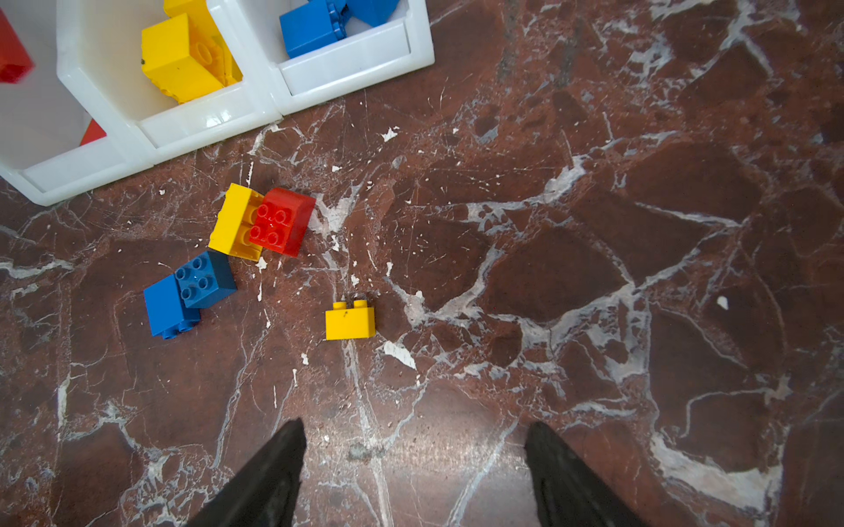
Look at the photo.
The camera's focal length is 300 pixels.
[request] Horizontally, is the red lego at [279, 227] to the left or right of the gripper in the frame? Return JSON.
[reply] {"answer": "left"}
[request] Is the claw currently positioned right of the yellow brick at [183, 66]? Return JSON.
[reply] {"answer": true}
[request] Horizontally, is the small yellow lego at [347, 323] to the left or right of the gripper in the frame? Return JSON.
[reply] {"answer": "left"}
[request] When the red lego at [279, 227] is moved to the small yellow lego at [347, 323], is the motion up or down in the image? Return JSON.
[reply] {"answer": "down"}
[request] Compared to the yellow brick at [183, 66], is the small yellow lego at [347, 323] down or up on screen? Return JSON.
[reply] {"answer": "down"}
